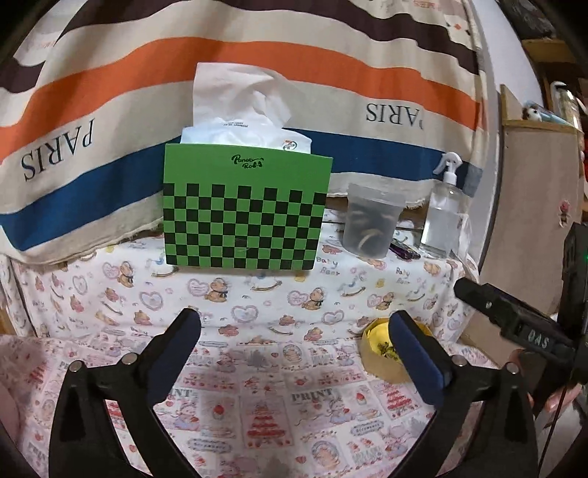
- nearer of pixel x=288, y=152 and pixel x=233, y=323: Pixel x=288, y=152
- measured depth of the green checkered tissue box near x=244, y=209: 8.9 inches
- camera-to-pixel x=197, y=114 distance: 9.4 inches
- pixel x=442, y=305 depth from viewpoint: 14.7 inches
- pixel x=158, y=166 or pixel x=431, y=111 nearer camera: Pixel x=158, y=166
